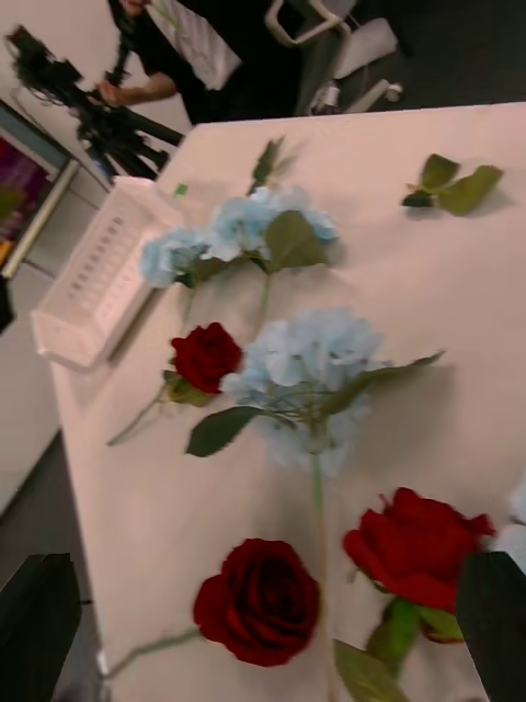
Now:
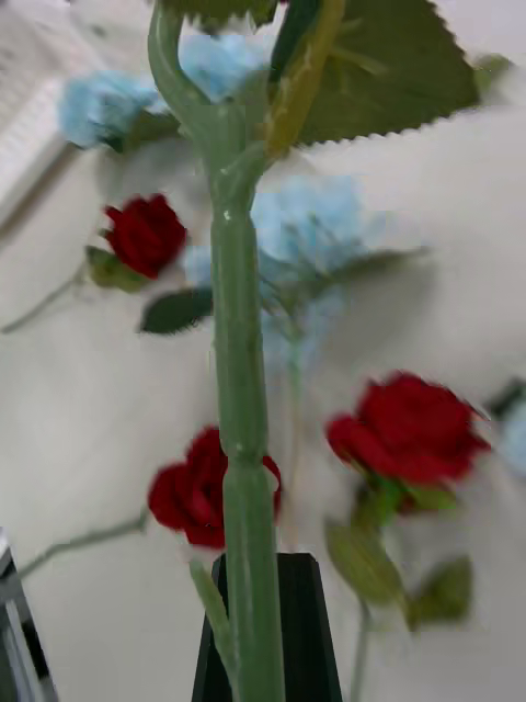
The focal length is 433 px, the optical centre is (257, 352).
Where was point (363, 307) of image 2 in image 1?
[388, 414]
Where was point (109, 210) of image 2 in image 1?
[173, 340]
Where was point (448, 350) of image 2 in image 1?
[470, 456]
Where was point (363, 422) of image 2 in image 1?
[367, 543]
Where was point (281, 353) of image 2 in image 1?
[318, 462]
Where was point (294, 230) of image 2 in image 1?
[298, 359]
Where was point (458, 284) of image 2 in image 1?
[476, 387]
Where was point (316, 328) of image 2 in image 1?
[347, 437]
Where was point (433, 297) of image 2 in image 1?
[453, 402]
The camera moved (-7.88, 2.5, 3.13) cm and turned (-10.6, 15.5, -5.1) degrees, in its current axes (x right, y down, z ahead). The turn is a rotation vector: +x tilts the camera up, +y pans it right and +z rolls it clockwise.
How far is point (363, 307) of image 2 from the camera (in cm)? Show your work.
Same point in image 1: (388, 414)
Lens distortion: small
With the camera's turn undone = (388, 414) rotated by (10.6, -15.5, 5.1) degrees = (264, 338)
Parallax in x = 264 - 363 = -99 px
Pixels from centre = 264 - 257 = 7 px
Depth = (focal length * move right - pixels from centre * move ahead) / parallax = (433 * (-7.88) - 7 * 3.13) / (-99) = (-3412.04 - 21.91) / (-99) = -3433.95 / (-99) = 34.7 cm
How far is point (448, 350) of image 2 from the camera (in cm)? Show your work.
Same point in image 1: (470, 456)
Lens distortion: small
With the camera's turn undone = (470, 456) rotated by (10.6, -15.5, 5.1) degrees = (330, 380)
Parallax in x = 330 - 448 = -118 px
Pixels from centre = 330 - 257 = 73 px
Depth = (focal length * move right - pixels from centre * move ahead) / parallax = (433 * (-7.88) - 73 * 3.13) / (-118) = (-3412.04 - 228.49) / (-118) = -3640.53 / (-118) = 30.9 cm
